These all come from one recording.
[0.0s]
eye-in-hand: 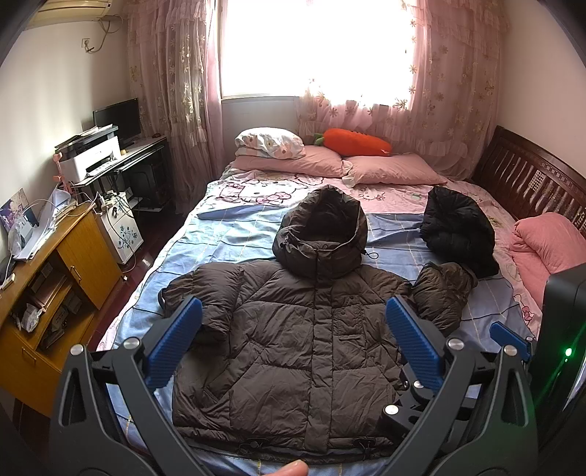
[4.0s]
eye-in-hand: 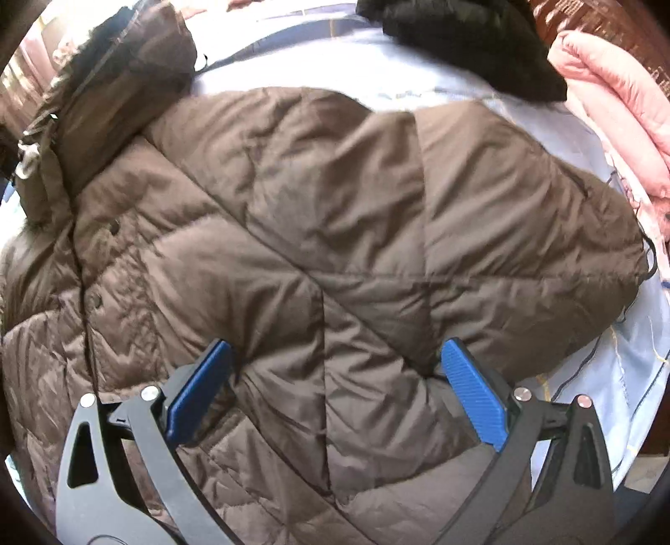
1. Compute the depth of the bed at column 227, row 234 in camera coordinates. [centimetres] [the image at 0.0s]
The bed at column 227, row 234 appears at a camera distance of 81.9 cm.
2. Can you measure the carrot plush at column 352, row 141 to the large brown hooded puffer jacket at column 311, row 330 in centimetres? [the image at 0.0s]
The direct distance between the carrot plush at column 352, row 141 and the large brown hooded puffer jacket at column 311, row 330 works out to 125.8 cm.
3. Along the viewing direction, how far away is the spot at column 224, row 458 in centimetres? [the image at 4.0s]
From the lens, the spot at column 224, row 458 is about 11.5 cm away.
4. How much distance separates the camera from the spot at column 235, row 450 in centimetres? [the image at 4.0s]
The camera's distance to the spot at column 235, row 450 comes out to 11.7 cm.
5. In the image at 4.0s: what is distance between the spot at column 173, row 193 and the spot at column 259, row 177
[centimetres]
The Euclidean distance from the spot at column 173, row 193 to the spot at column 259, row 177 measures 6.9 cm.
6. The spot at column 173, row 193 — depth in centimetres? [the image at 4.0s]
Looking through the camera, the spot at column 173, row 193 is about 15.4 cm away.
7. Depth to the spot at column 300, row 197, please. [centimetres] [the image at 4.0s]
The camera is separated from the spot at column 300, row 197 by 14.8 cm.
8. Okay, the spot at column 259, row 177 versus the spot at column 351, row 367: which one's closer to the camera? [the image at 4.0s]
Between the spot at column 351, row 367 and the spot at column 259, row 177, the nearer to the camera turns out to be the spot at column 351, row 367.
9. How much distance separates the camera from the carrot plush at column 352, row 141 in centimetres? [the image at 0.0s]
The distance between the lens and the carrot plush at column 352, row 141 is 137.2 cm.
